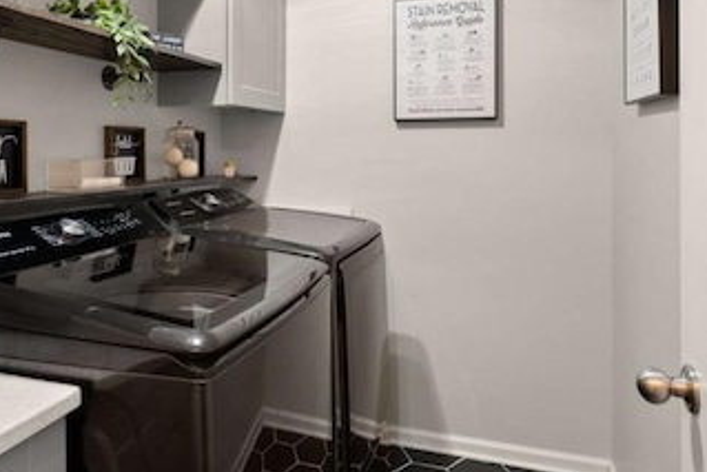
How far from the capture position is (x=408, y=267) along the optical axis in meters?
2.64

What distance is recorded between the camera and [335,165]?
265 centimetres

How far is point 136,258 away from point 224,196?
35.6 inches

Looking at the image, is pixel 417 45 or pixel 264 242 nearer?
pixel 264 242

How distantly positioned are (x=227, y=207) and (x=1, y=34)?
1058 mm

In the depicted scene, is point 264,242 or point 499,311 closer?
point 264,242

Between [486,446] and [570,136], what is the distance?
1.36 metres

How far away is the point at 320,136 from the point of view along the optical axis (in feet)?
8.71

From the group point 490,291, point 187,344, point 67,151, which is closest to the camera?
point 187,344

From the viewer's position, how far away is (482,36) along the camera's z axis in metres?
2.40

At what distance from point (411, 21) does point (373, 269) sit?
1.10 m

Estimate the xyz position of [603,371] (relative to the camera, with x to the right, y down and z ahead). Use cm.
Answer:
(98, 51, 252)

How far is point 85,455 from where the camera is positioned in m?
1.08

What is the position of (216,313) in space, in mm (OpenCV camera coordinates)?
(-276, 145, 1143)

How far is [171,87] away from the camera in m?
2.17

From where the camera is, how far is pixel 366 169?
8.60 ft

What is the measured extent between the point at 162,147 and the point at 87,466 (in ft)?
4.85

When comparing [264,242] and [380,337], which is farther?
[380,337]

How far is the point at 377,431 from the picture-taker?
2.17 metres

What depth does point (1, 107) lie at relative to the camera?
150 cm

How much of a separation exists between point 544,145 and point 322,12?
1.14 metres

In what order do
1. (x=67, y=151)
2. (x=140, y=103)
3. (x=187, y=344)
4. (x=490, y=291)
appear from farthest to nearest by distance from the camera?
(x=490, y=291)
(x=140, y=103)
(x=67, y=151)
(x=187, y=344)

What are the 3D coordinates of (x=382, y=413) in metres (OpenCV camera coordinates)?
(0.09, 0.66, 2.36)
